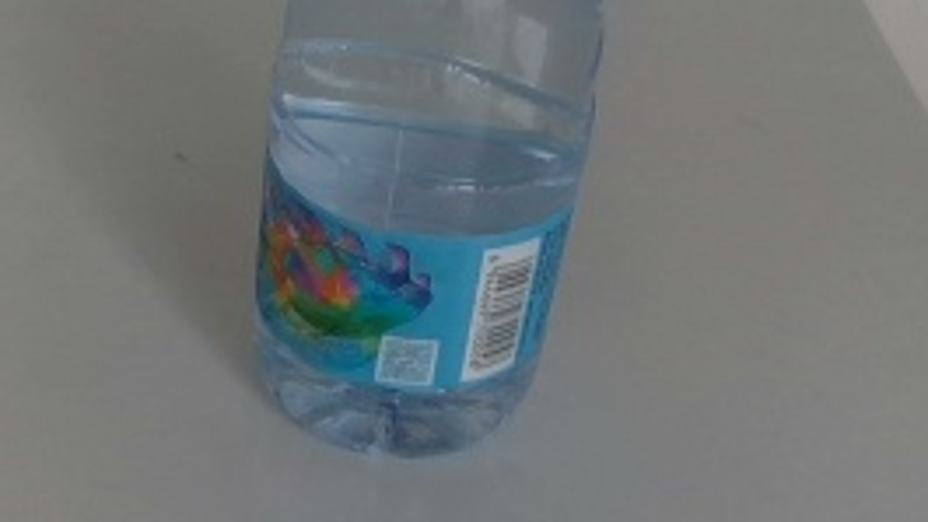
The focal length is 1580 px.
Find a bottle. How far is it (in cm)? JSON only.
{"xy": [442, 19], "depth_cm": 28.6}
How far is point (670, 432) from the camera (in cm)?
36.2
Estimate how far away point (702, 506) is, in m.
0.34
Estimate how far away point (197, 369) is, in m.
0.36
